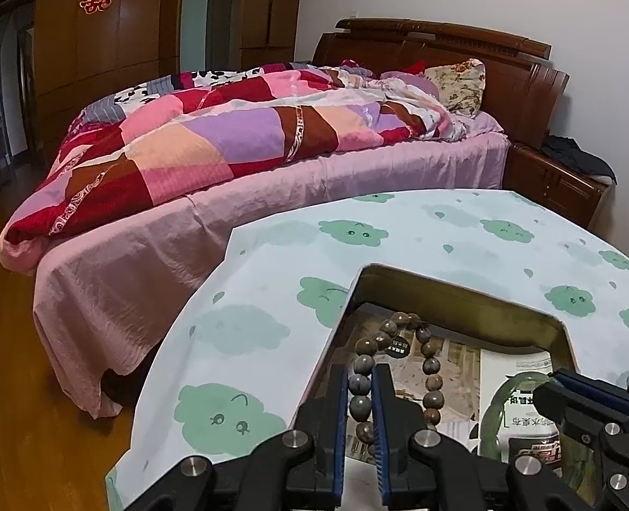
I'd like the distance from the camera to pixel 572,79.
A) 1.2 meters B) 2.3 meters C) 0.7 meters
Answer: A
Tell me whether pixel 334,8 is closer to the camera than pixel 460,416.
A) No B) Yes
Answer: A
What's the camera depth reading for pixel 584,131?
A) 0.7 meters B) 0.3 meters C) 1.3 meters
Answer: C
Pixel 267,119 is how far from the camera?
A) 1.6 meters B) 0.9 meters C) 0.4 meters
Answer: B
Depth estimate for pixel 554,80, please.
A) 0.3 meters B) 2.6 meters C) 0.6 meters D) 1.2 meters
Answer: D
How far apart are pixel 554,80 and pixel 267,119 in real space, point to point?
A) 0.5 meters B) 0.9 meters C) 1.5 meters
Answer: C
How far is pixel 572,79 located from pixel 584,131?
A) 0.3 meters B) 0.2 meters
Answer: A
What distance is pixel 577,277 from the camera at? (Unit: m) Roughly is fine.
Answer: 0.3 meters
